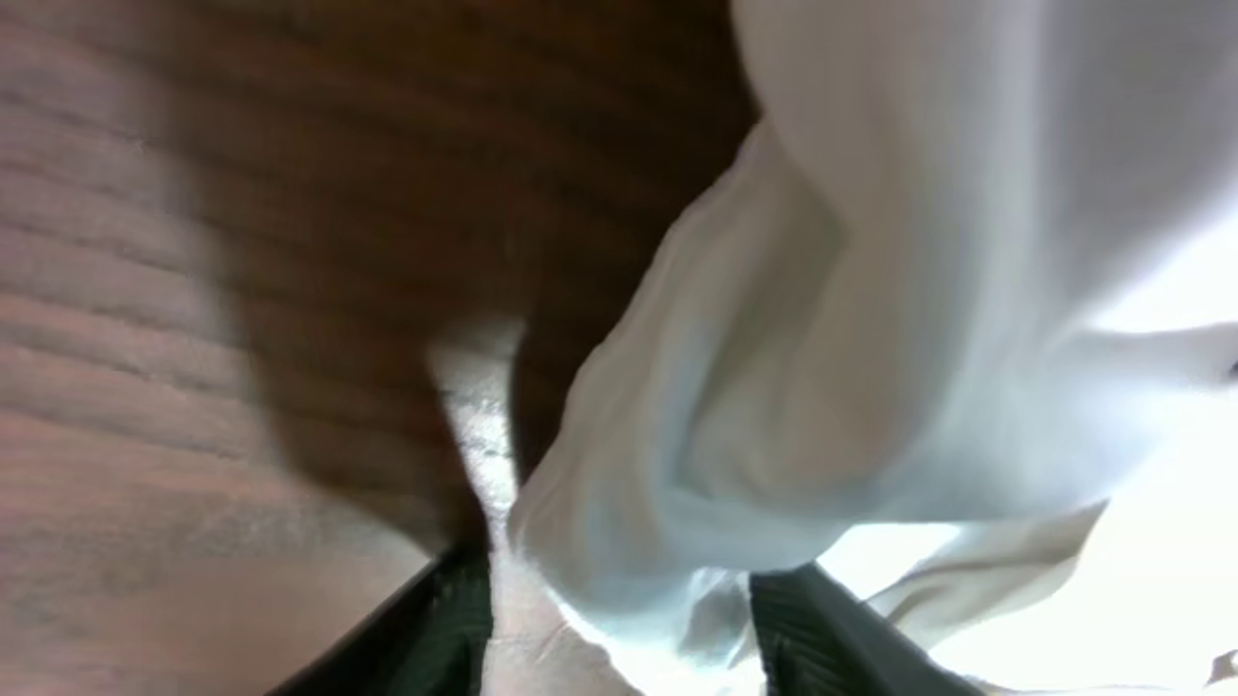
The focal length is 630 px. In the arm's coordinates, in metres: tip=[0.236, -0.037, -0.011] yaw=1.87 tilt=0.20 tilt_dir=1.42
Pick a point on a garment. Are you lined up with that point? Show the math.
Garment: pixel (921, 345)
Spot straight below the gripper: (616, 571)
Gap right in the picture ≈ 0.029 m
Gap up in the picture ≈ 0.047 m
Picture right, in the arm's axes = (cos(yaw), sin(yaw)) = (cos(1.87), sin(1.87)) = (-0.295, 0.956)
Picture up, in the arm's axes = (-sin(yaw), cos(yaw)) = (-0.956, -0.295)
Move = gap right × picture right + gap up × picture up = 0.029 × (-0.295, 0.956) + 0.047 × (-0.956, -0.295) = (-0.053, 0.014) m
Goal = tip + move = (0.236, -0.037) + (-0.053, 0.014) = (0.183, -0.023) m
Length of the move = √((-0.053)² + 0.014²) = 0.055 m
Lined up (within 0.02 m)? 0.055 ≥ 0.02, so no
